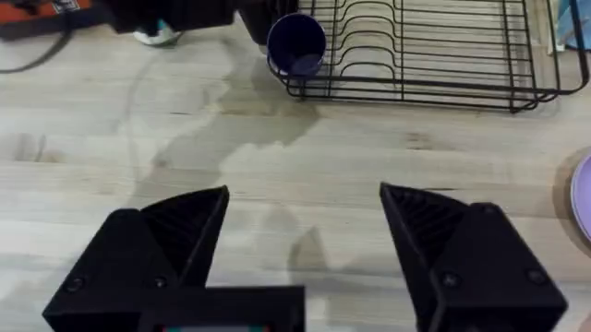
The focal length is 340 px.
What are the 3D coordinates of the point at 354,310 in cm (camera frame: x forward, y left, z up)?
(43.6, -7.0, -19.3)

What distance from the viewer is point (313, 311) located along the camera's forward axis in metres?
0.44

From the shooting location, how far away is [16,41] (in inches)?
23.71

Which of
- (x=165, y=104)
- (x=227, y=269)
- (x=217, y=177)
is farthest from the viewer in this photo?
(x=165, y=104)

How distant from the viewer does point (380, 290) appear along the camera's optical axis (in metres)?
0.44

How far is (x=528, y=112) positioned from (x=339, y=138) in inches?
11.15

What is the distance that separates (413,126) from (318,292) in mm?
275

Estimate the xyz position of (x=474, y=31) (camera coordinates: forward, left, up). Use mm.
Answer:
(548, -284, 211)

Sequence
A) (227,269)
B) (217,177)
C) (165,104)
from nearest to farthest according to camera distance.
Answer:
(227,269) < (217,177) < (165,104)

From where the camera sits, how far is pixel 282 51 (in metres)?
0.48

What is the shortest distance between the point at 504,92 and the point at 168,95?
1.723 feet

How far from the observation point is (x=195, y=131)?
525 millimetres

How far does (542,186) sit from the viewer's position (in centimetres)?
46.8

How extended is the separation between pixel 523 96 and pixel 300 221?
383 mm

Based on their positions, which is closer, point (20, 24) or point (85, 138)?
point (85, 138)

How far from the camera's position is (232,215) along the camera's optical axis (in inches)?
18.96

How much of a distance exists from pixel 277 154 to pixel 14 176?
0.41m

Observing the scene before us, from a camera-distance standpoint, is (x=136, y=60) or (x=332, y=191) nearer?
(x=332, y=191)

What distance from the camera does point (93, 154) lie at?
0.52 meters

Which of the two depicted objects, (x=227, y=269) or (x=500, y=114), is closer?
(x=227, y=269)

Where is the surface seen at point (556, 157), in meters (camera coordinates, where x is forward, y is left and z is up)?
(0.479, -0.365, 0.006)

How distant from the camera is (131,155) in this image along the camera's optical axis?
52.0cm

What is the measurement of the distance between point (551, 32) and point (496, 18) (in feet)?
0.28
